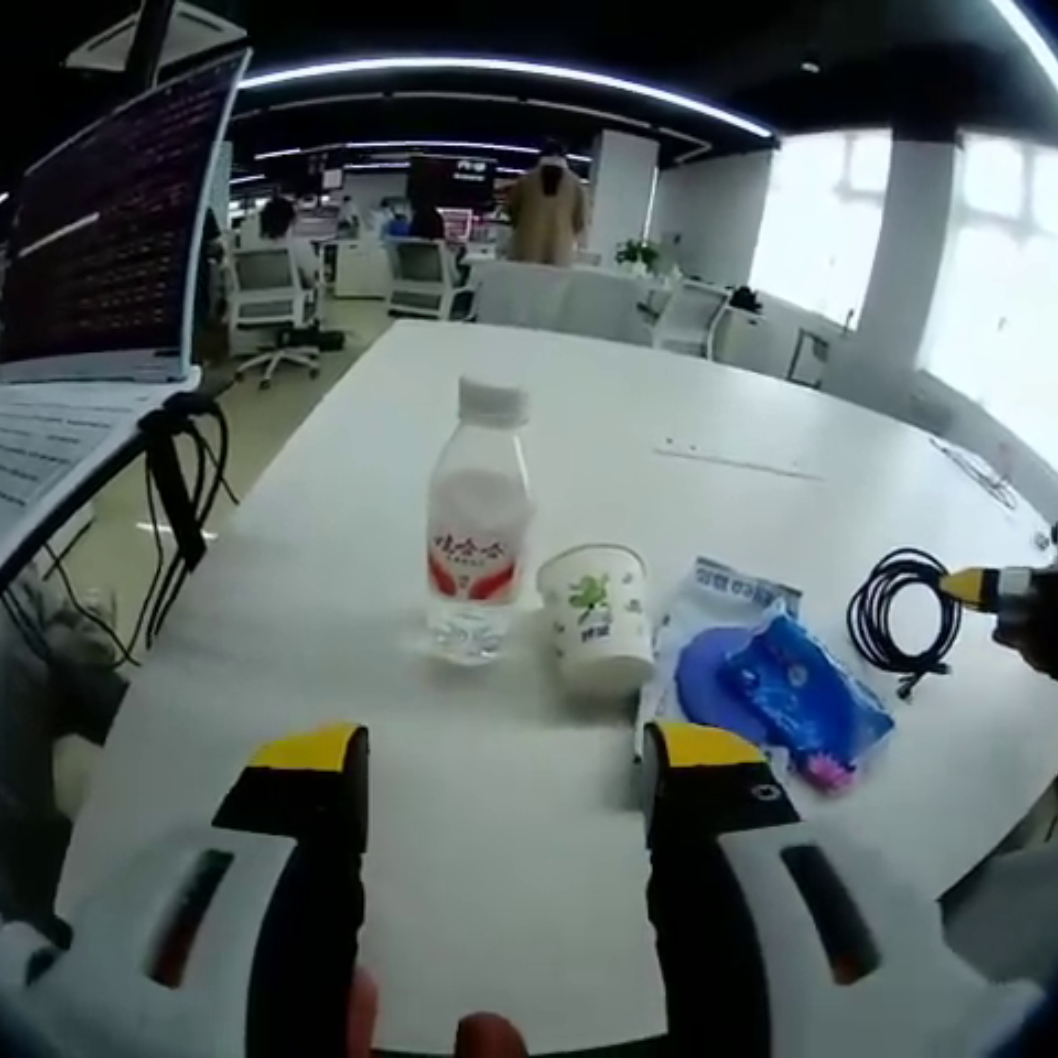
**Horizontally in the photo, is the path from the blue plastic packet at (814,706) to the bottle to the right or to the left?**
left

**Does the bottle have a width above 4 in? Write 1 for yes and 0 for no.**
0

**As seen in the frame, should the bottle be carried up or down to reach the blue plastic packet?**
down

